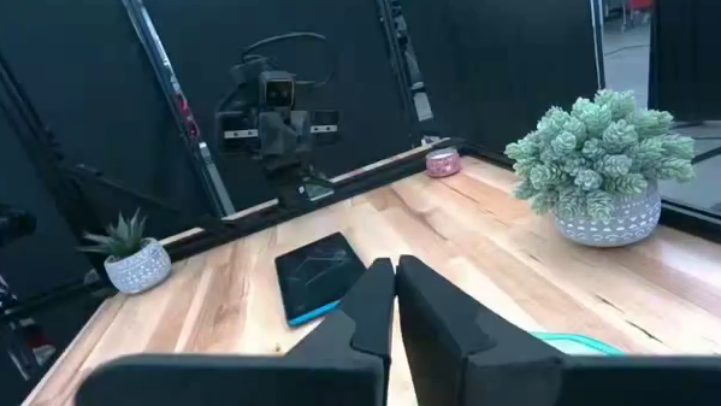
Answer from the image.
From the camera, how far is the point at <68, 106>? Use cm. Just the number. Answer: 123.5
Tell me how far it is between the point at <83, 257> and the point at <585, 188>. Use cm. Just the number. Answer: 88.9
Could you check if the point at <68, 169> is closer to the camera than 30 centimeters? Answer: no
